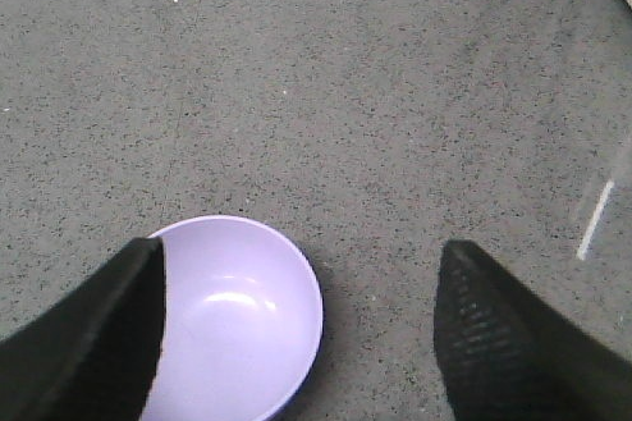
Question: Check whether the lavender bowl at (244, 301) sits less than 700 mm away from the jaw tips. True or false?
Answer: true

